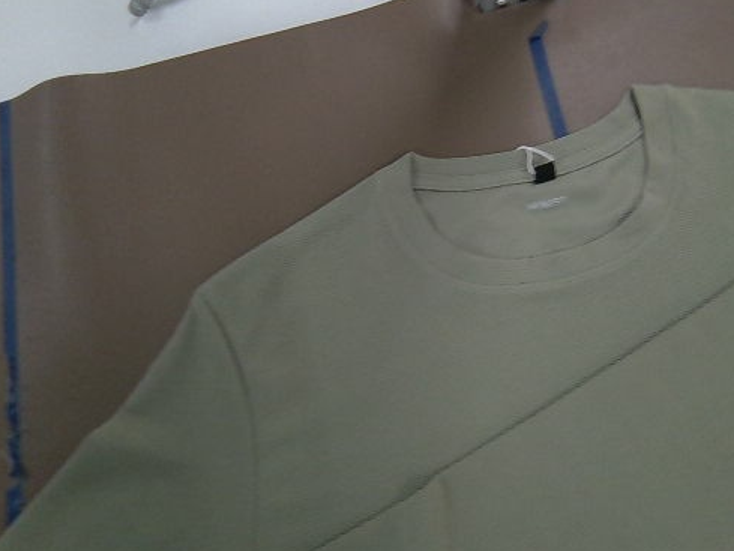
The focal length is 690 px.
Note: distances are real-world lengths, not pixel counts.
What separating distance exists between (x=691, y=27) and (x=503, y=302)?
0.240 m

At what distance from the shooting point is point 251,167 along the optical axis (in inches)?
19.57

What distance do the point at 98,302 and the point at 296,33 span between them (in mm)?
241

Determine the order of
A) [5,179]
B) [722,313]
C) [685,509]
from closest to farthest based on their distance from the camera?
[685,509], [722,313], [5,179]

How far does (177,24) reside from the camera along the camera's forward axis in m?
0.667

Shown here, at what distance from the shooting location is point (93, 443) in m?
0.461

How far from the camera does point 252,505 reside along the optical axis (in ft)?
1.423

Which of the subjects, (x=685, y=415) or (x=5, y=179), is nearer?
(x=685, y=415)

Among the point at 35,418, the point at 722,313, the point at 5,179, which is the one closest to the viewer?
the point at 722,313

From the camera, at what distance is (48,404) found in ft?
1.552

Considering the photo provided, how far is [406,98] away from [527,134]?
0.090 meters

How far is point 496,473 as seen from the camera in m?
0.415

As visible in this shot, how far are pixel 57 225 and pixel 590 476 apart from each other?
398mm

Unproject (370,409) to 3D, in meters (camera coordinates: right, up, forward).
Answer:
(0.002, -0.084, 0.438)

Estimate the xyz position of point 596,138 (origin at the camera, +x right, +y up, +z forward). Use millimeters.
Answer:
(156, 93, 462)

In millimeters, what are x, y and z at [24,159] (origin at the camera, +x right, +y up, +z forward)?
(-253, 86, 527)

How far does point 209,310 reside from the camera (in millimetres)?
473

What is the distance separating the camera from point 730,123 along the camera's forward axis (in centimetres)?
45.0

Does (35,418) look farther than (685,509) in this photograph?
Yes

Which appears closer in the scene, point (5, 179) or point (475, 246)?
point (475, 246)

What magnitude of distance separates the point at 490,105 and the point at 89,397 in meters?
0.335

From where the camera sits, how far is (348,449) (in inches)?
17.05

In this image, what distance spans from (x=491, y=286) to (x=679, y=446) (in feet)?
0.481
